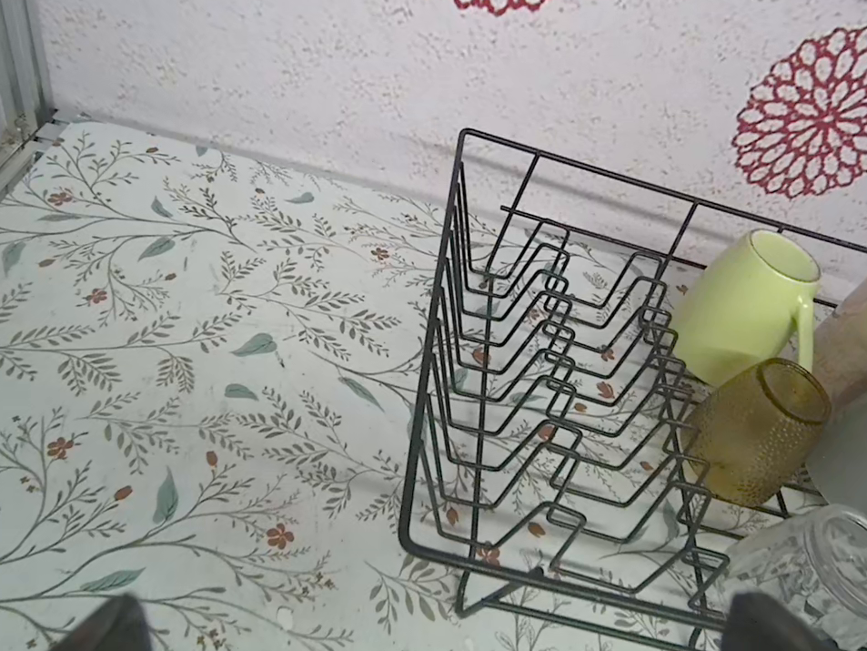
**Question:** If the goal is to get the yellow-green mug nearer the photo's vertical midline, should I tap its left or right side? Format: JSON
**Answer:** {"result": "right"}

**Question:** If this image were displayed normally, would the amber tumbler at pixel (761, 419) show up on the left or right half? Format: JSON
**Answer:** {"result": "right"}

